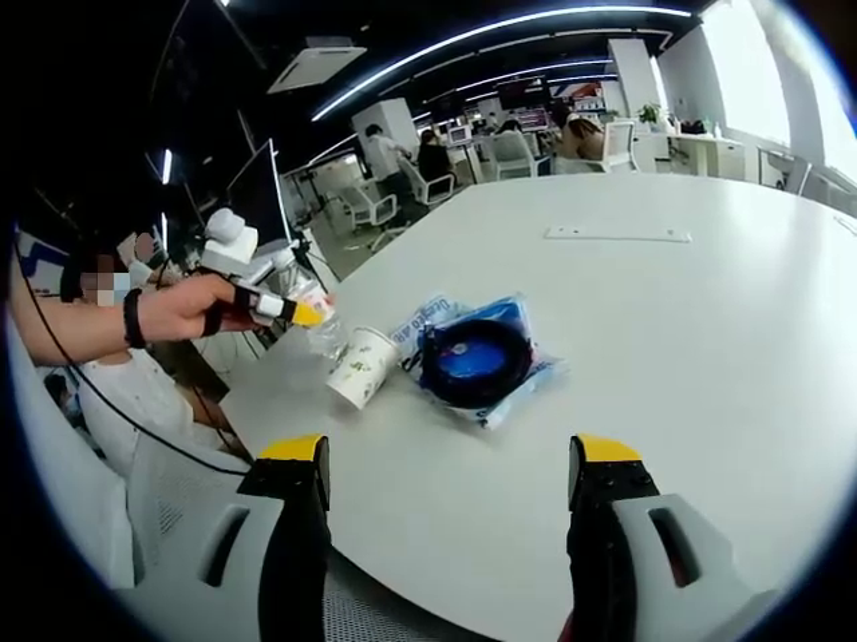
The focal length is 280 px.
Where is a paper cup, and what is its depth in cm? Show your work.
Pixel: (370, 355)
Edges: (343, 353), (383, 380)
Apparent size = sqrt((383 - 343)^2 + (380 - 353)^2) = 48 px
Actual size ≈ 5.3 cm
Depth = focal length * actual size / apparent size = 280 * 5.3 / 48 = 30.9 cm
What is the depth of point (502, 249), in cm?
51.8
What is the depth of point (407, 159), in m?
3.05
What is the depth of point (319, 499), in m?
0.07
